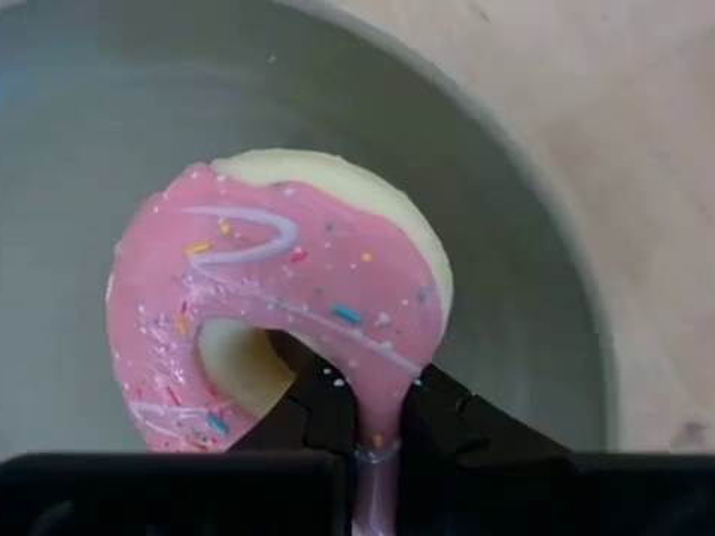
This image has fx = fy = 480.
Estimate how far from the lens point x=456, y=439 is. Report lengths in centimeters. Round it.
Answer:
6 centimeters
Point x=420, y=420 or point x=391, y=99: which one is nearer the camera?
Answer:
point x=420, y=420
Tell me the distance from the viewpoint to point x=58, y=104. Report lengths in centimeters. Round it.
Answer:
11 centimeters
How far off is point x=69, y=81 from whoever took this picture in centimeters? Round it.
Answer:
11 centimeters
At what distance from the camera does point x=611, y=78 appear in centimeters? Round it.
Answer:
11 centimeters
Next, the distance between point x=391, y=99 and point x=69, y=81. Report lengths in centimeters. Round it.
Answer:
8 centimeters
Let me know the depth of point x=57, y=377. Report lengths in centimeters. Round it.
Answer:
13 centimeters
